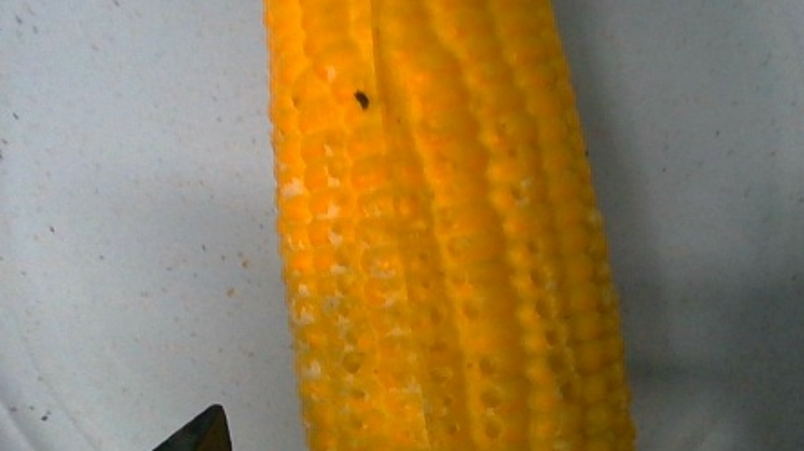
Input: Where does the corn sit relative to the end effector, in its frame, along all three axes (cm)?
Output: 0.8cm left / 2.1cm up / 0.1cm back
